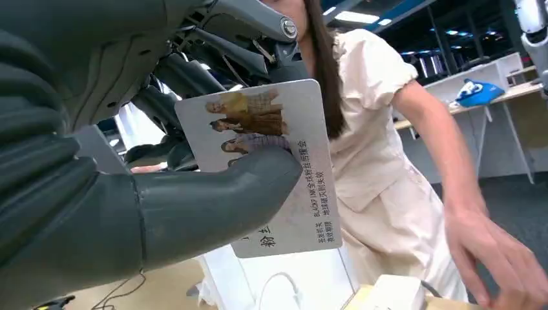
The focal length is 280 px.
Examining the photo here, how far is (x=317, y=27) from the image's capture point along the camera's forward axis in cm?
56.4

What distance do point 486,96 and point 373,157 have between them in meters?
1.59

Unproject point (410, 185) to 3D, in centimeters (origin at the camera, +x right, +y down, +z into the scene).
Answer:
(30.9, 6.7, 64.4)

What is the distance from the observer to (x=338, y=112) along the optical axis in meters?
0.62

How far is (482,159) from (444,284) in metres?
1.95

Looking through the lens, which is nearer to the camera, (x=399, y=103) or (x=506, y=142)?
(x=399, y=103)

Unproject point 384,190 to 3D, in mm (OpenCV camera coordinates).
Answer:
(246, 78, 643)

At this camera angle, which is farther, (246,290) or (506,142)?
(506,142)

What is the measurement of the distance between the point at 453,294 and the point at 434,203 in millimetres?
190

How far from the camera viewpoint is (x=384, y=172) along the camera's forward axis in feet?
2.15

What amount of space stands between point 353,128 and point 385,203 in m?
0.19

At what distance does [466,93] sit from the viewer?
6.009 ft

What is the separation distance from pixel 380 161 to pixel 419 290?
372 mm

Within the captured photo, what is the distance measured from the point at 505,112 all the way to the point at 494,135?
0.19 m

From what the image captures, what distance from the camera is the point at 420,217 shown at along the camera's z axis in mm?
604

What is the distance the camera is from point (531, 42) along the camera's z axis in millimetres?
1222

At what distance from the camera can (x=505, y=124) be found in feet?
6.11

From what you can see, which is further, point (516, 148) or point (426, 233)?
point (516, 148)

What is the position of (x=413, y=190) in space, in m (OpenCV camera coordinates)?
(0.312, 0.078, 0.637)

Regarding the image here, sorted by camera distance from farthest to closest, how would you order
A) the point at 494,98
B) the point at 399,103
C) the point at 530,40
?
the point at 494,98 > the point at 530,40 > the point at 399,103

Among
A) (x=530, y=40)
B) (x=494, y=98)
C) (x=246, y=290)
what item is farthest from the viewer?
(x=494, y=98)

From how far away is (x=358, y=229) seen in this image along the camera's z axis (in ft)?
2.13

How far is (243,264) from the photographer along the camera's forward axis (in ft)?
0.97
